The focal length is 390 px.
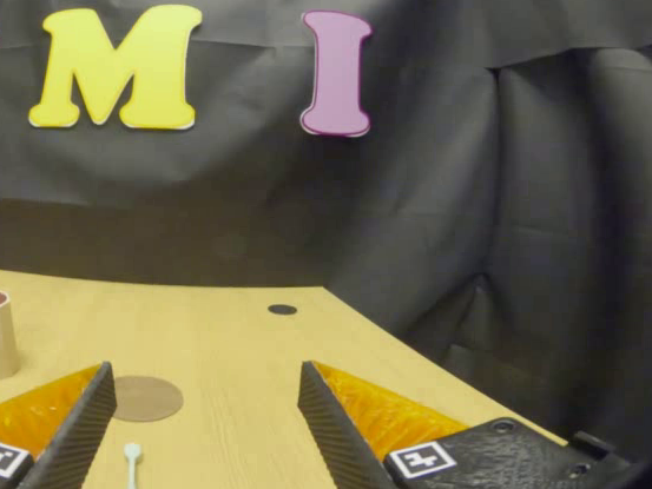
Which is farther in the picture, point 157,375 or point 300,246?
point 300,246

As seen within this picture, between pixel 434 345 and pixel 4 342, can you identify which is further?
pixel 434 345

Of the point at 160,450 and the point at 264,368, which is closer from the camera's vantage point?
the point at 160,450

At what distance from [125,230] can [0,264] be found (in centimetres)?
30.6

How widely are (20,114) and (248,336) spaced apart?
0.663 meters

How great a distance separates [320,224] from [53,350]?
563 millimetres

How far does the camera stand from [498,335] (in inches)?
33.25

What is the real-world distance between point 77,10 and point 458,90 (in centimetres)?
88.4

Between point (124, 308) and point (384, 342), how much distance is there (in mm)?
403

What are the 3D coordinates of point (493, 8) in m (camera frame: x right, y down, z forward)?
(0.481, -0.614, 0.709)

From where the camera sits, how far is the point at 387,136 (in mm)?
769

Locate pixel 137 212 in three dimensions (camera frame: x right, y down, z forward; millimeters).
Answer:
(-360, -65, 663)

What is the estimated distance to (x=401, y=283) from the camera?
2.767 ft

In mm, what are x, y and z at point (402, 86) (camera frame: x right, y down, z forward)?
(187, -374, 755)

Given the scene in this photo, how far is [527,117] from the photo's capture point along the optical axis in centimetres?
71.9

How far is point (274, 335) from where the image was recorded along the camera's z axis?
0.526 meters

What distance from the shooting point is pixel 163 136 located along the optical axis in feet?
2.120

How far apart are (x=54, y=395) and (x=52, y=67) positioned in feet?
2.591

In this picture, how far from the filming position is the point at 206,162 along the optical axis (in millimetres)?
675

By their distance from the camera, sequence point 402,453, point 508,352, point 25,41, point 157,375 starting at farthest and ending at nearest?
point 508,352 → point 25,41 → point 157,375 → point 402,453

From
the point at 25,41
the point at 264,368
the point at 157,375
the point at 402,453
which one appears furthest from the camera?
the point at 25,41

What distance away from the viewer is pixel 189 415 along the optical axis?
0.299 meters

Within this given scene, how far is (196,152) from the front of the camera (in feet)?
2.189
